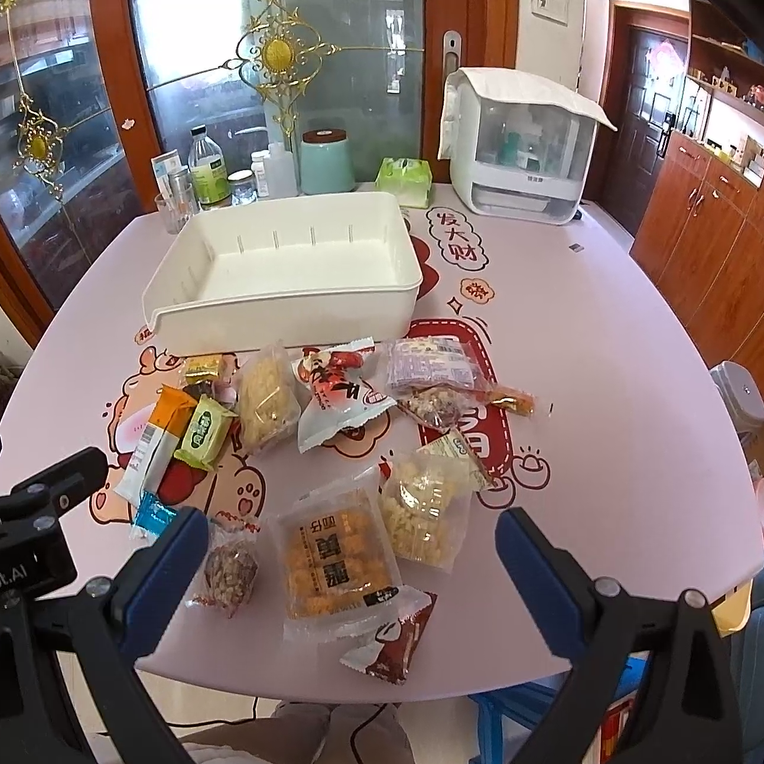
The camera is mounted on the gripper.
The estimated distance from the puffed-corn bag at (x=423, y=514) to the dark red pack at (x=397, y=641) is 102 millimetres.
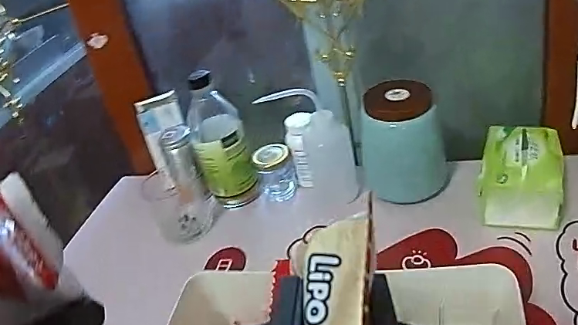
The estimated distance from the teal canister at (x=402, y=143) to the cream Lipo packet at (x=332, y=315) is 475 millimetres.
